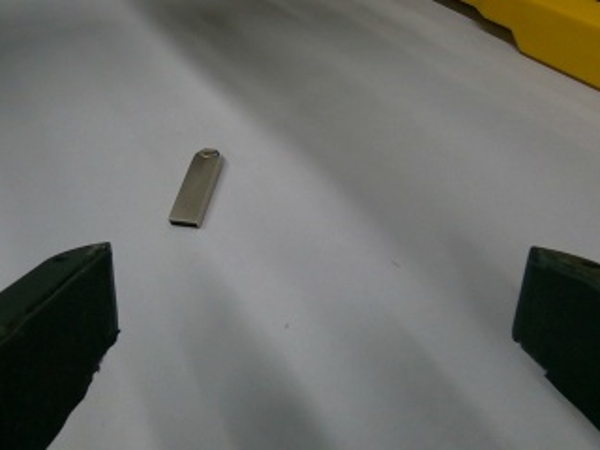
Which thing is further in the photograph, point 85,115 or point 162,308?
point 85,115

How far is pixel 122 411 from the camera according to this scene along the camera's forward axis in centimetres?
12.2

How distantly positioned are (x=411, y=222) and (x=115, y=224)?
117mm

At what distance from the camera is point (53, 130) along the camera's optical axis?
0.655 ft

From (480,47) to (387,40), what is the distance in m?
0.046

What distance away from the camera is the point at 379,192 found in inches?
6.35

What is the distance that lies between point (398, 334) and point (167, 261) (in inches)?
3.37

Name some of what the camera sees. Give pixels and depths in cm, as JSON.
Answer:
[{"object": "organizer", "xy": [587, 44], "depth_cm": 17.6}, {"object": "metal stick", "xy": [195, 188], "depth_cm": 16.5}]

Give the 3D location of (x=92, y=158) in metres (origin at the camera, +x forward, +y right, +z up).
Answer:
(0.185, -0.098, 0.031)

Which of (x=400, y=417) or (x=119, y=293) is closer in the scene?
(x=400, y=417)

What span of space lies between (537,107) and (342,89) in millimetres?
84

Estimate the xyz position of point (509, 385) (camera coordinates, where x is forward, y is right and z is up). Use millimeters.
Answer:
(119, 59, -46)

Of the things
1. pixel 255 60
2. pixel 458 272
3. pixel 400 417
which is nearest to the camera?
pixel 400 417

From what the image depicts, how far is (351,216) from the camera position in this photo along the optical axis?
0.156 metres

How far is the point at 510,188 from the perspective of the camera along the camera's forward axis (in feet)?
0.518

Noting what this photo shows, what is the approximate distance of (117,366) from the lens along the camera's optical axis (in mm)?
129

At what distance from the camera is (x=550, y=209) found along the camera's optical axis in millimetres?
152

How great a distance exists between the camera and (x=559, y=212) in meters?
0.150
